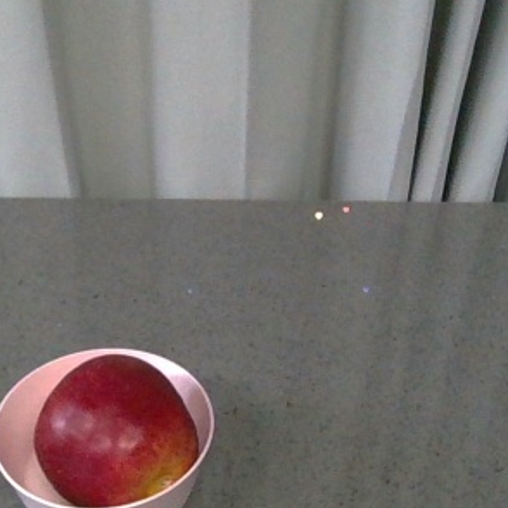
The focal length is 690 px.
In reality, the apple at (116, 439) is 3.2 inches wide.
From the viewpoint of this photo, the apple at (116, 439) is 13.5 inches away.
